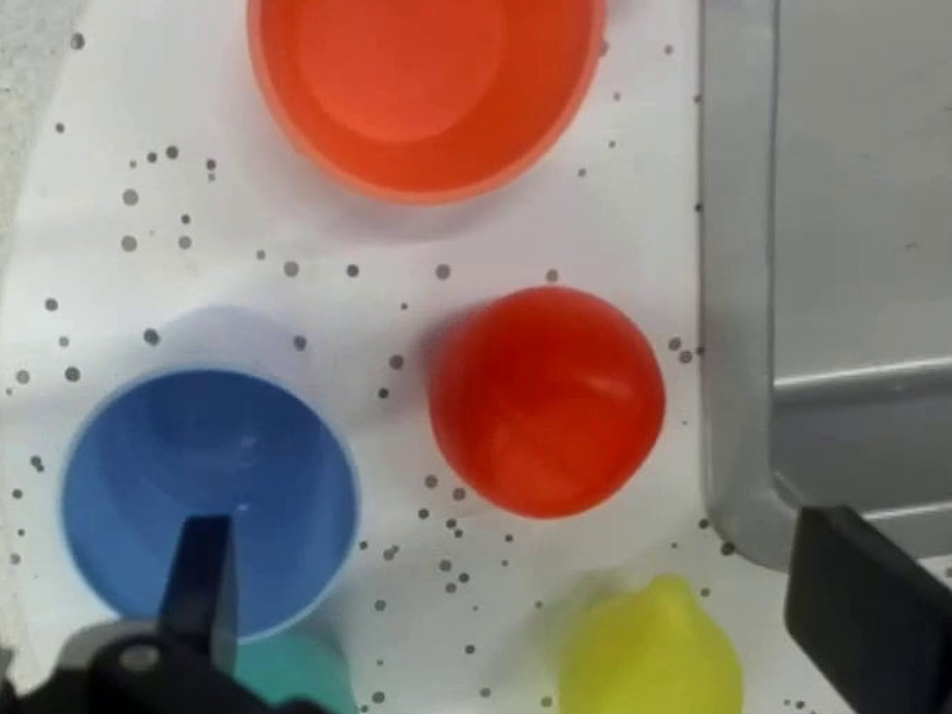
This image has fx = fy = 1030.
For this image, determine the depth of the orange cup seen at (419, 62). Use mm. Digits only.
204
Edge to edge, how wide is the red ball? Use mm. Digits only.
45
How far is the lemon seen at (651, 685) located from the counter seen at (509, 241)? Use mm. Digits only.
96
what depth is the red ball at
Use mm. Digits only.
193
